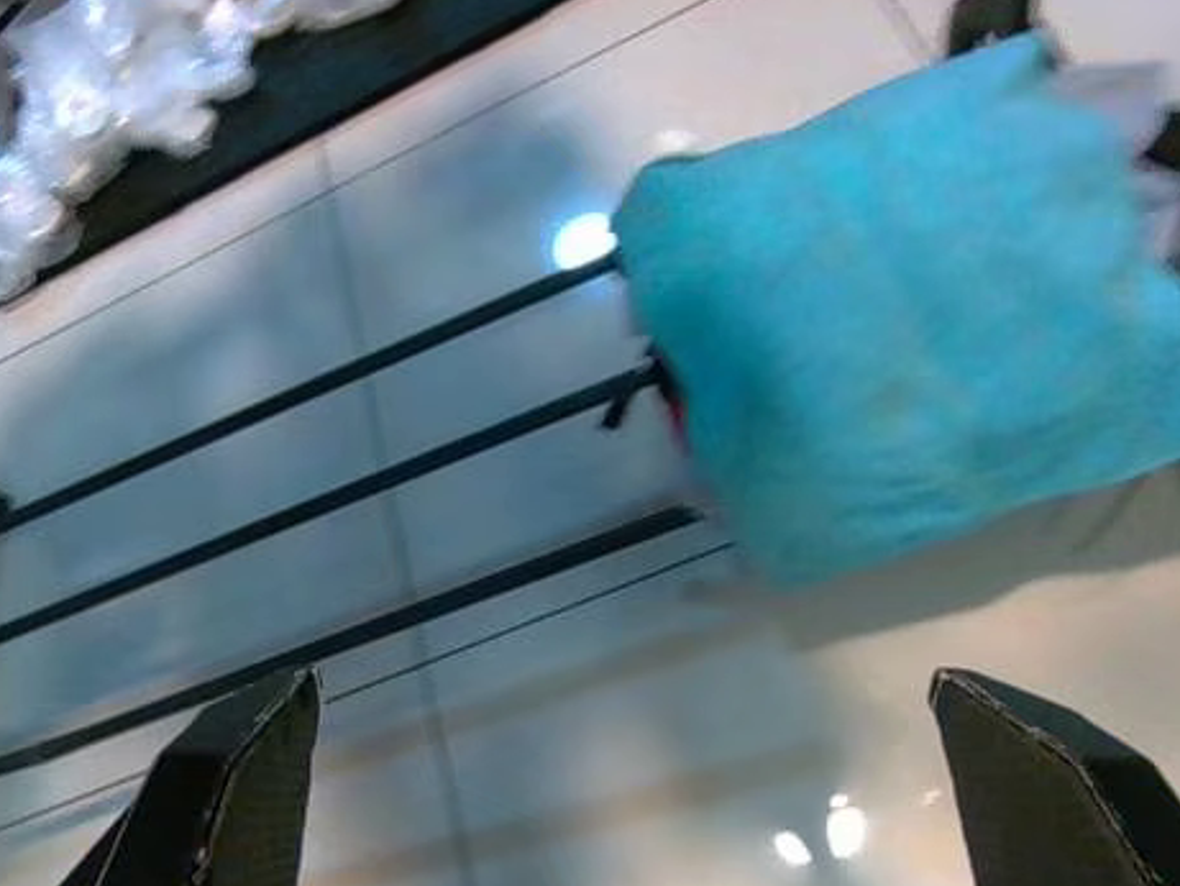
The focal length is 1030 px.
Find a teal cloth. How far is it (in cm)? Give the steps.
Position in the image: (917, 326)
Opposite edges: (684, 393), (1141, 234)
Apparent size = sqrt((1141 - 684)^2 + (393 - 234)^2) = 484 px
True size ≈ 25.7 cm
Distance = focal length * true size / apparent size = 1030 * 25.7 / 484 = 54.7 cm
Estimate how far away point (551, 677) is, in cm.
76.0
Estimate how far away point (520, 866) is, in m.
0.714
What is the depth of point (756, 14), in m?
0.923
